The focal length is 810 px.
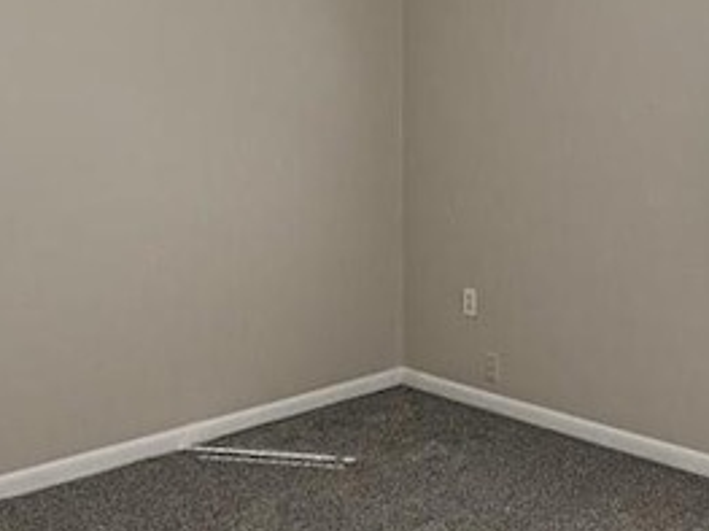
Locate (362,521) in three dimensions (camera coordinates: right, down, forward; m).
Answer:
(0.05, 0.81, 2.74)

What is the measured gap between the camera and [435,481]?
300cm

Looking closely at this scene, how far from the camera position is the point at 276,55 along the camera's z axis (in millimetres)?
3615

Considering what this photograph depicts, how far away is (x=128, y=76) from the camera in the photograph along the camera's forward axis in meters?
3.26

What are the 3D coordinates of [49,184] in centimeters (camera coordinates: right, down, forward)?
(-106, -31, 315)

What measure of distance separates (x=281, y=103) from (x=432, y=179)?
80 cm

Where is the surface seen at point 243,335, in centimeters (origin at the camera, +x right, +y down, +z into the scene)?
(-44, 28, 368)

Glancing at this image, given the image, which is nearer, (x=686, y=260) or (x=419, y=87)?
(x=686, y=260)

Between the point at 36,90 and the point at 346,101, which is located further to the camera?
the point at 346,101

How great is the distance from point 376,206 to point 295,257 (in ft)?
1.65

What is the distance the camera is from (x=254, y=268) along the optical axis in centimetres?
368

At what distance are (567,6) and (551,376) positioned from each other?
155 centimetres

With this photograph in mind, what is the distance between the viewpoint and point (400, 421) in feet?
12.0

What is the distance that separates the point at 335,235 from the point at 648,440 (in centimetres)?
170

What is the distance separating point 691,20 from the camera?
2.69m

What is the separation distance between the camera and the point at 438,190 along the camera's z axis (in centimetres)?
388

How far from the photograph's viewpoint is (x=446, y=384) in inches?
155

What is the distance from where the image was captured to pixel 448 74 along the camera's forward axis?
375 cm

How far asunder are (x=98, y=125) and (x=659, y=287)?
219 centimetres

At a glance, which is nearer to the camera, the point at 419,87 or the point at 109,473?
the point at 109,473

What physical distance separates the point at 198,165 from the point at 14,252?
2.42 feet
